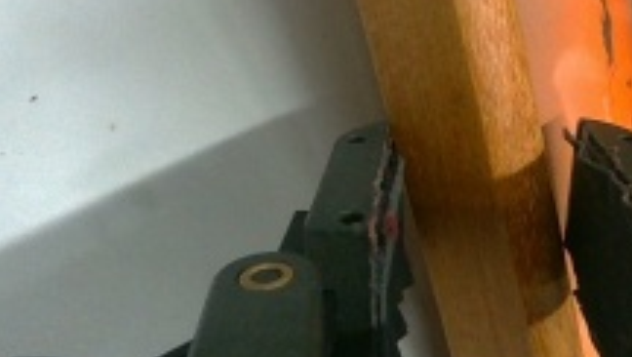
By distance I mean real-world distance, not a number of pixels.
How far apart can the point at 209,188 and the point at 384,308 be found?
0.053m

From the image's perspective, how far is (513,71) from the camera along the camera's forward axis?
8.0 centimetres

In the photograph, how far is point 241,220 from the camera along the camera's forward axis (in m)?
0.120

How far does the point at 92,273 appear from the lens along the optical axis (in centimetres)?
10.7

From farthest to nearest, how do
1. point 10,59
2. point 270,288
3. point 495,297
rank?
point 10,59 → point 495,297 → point 270,288

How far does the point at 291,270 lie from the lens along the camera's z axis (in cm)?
7.0

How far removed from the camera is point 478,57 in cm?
7.8

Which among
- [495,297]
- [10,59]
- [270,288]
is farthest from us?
[10,59]

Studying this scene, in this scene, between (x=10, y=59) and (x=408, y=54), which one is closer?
(x=408, y=54)

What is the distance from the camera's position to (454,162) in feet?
0.285

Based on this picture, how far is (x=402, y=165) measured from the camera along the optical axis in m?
0.092

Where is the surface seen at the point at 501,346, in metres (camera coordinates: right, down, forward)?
(0.028, 0.025, 0.092)

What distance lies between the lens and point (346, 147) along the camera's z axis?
9.3cm

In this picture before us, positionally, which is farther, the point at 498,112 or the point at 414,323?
the point at 414,323

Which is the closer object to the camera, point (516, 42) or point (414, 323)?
point (516, 42)

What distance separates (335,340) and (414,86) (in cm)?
3.5

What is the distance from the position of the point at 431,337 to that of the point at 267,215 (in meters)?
0.040

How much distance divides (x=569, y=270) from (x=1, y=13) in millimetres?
101

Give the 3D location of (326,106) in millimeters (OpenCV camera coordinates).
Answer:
(3, -15, 136)

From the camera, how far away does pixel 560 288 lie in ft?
0.300

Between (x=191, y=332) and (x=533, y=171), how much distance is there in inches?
2.45

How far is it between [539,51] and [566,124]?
0.046ft

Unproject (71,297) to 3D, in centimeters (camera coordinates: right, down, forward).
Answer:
(-3.6, 1.8, 10.5)
